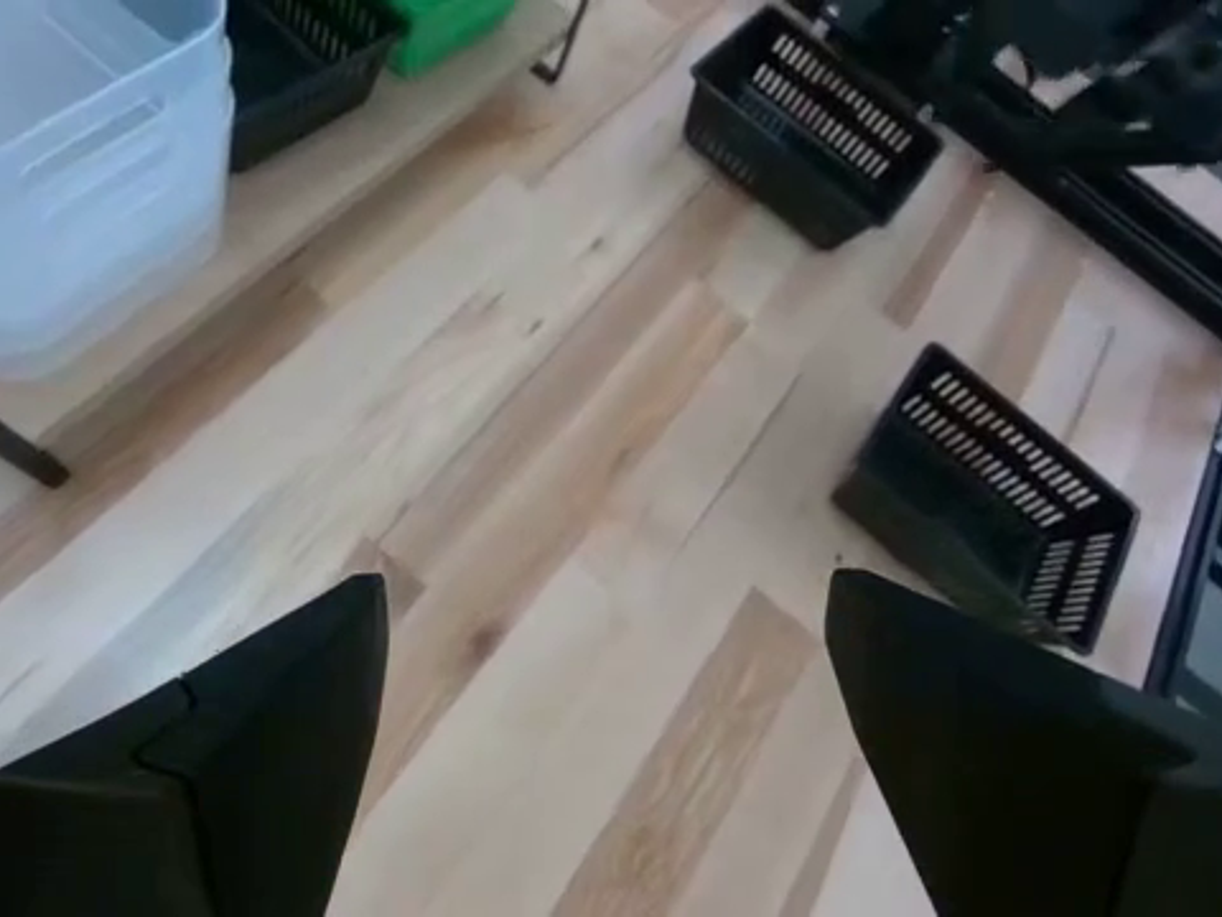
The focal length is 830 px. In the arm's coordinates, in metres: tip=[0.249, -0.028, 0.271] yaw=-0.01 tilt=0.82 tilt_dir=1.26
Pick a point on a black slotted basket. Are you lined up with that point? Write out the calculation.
Black slotted basket: pixel (324, 72)
Going straight down, the gripper lands at: (358, 771)
Offset right in the picture ≈ -0.053 m
Offset up in the picture ≈ 0.297 m
Picture right, in the arm's axes = (cos(yaw), sin(yaw)) = (cos(-0.01), sin(-0.01)) = (1.000, -0.010)
Picture up, in the arm's axes = (-sin(yaw), cos(yaw)) = (0.010, 1.000)
Move = offset right * picture right + offset up * picture up = -0.053 * (1.000, -0.010) + 0.297 * (0.010, 1.000) = (-0.050, 0.298) m
New position = tip + move = (0.249, -0.028) + (-0.050, 0.298) = (0.199, 0.270) m
Length of the move = sqrt((-0.050)^2 + 0.298^2) = 0.302 m
Lined up (within 0.02 m)? 0.302 >= 0.02, so no
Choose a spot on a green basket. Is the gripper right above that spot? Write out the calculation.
Green basket: pixel (431, 36)
Going straight down, the gripper lands at: (358, 771)
Offset right in the picture ≈ -0.003 m
Offset up in the picture ≈ 0.355 m
Picture right, in the arm's axes = (cos(yaw), sin(yaw)) = (cos(-0.01), sin(-0.01)) = (1.000, -0.010)
Picture up, in the arm's axes = (-sin(yaw), cos(yaw)) = (0.010, 1.000)
Move = offset right * picture right + offset up * picture up = -0.003 * (1.000, -0.010) + 0.355 * (0.010, 1.000) = (0.001, 0.355) m
New position = tip + move = (0.249, -0.028) + (0.001, 0.355) = (0.250, 0.327) m
Length of the move = sqrt(0.001^2 + 0.355^2) = 0.355 m
Lined up (within 0.02 m)? 0.355 >= 0.02, so no
